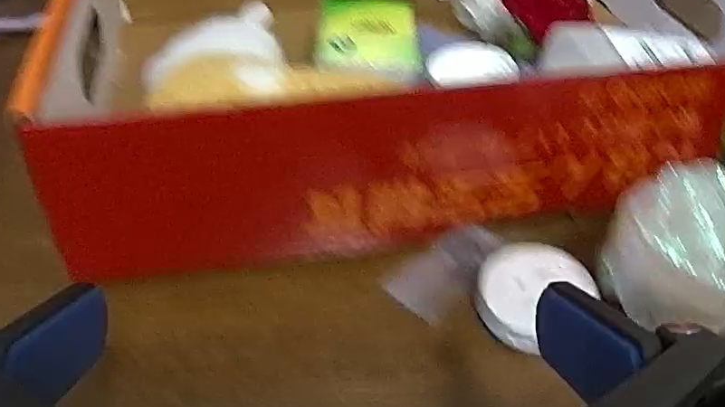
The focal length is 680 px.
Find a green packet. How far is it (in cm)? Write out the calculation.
Pixel: (365, 32)
Edge pixels: (318, 27), (418, 41)
Span in pixels = sqrt((418 - 318)**2 + (41 - 27)**2) = 101 px
Real span ~ 5.1 cm
Distance from the camera = focal length * real span / span in pixels = 680 * 5.1 / 101 = 34.3 cm
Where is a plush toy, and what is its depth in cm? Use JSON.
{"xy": [220, 63], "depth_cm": 24.2}
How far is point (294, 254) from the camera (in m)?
0.236
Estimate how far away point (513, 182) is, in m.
0.234
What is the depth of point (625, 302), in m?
0.201
